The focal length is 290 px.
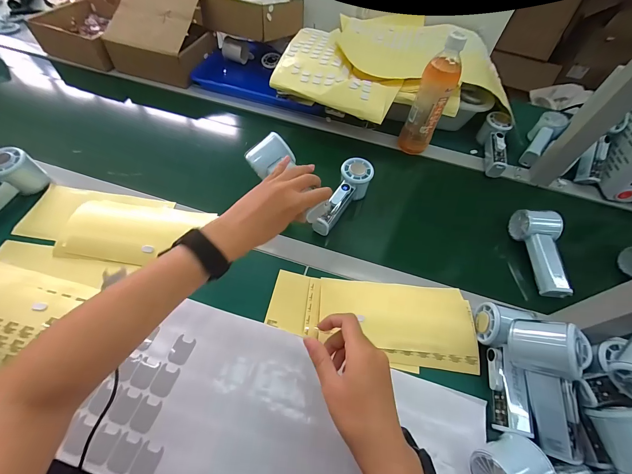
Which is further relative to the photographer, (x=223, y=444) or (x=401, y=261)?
(x=401, y=261)

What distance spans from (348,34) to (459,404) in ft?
2.557

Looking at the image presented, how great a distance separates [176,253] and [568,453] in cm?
48.3

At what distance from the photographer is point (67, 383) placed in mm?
233

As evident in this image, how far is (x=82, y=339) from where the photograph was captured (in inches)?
9.48

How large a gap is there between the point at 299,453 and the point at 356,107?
0.553m

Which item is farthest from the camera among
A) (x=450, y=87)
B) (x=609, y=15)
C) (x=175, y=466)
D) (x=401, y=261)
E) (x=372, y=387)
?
(x=609, y=15)

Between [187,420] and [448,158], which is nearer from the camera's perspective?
[187,420]

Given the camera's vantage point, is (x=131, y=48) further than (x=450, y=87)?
Yes

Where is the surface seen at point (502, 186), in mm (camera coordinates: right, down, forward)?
(432, -116, 662)

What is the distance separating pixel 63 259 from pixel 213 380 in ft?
0.991

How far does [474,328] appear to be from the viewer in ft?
1.343

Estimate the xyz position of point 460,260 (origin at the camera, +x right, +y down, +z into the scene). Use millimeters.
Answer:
(372, 60, 737)

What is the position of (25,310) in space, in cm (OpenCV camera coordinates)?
(-37.2, 9.4, 36.7)

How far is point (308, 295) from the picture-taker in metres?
0.426

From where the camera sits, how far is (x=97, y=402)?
1.086 feet

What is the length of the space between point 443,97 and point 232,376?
565 mm

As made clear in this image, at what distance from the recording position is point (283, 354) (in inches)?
14.33

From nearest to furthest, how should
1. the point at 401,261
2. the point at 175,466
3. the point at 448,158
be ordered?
1. the point at 175,466
2. the point at 448,158
3. the point at 401,261

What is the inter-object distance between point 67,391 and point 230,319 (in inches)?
6.94

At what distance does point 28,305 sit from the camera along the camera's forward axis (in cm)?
37.0

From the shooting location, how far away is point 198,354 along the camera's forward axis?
0.366 m

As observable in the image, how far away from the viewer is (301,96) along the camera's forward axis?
582 millimetres
